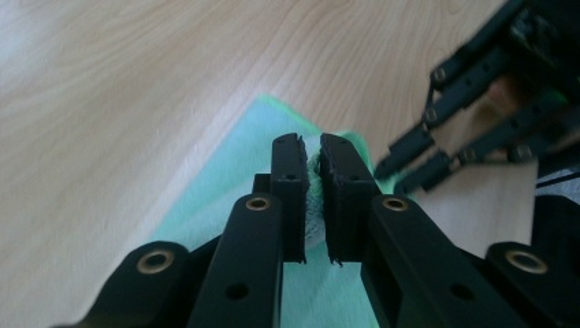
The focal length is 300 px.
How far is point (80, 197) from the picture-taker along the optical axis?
161 mm

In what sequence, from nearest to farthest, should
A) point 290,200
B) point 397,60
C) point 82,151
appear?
point 290,200 → point 82,151 → point 397,60

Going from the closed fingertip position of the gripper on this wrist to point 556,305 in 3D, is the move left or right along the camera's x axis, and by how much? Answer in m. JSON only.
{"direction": "right", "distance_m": 0.035}

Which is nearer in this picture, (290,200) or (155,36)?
(290,200)

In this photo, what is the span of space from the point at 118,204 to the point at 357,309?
144mm

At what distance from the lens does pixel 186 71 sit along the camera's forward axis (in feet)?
0.675

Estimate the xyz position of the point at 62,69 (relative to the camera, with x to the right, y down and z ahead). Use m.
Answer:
(-0.145, -0.061, 0.189)

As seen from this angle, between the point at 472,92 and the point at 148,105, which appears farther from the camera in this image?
the point at 148,105

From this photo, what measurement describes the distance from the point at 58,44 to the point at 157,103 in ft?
0.260

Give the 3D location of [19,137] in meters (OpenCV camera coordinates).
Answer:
(-0.153, -0.015, 0.167)

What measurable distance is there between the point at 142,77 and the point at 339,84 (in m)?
0.141

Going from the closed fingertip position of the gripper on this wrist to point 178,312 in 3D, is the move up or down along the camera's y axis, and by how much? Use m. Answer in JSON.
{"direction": "down", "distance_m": 0.022}

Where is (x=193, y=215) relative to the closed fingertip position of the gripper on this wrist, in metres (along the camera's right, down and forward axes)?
(-0.062, 0.022, 0.048)

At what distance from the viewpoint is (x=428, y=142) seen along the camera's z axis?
0.535 feet

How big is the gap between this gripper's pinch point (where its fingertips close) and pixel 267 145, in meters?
0.076

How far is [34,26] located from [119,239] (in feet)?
0.523

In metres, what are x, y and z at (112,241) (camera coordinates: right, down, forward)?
(-0.093, 0.041, 0.156)

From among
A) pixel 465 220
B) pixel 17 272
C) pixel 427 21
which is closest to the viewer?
pixel 17 272

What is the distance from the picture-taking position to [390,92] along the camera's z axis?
0.771 ft

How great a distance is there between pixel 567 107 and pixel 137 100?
0.232m

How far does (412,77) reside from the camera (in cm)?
24.6

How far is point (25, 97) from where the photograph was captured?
0.579 feet

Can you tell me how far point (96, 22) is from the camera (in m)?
0.207

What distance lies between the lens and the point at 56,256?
148mm

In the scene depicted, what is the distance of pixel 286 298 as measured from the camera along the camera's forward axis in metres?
0.156

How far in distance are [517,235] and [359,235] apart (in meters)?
0.187
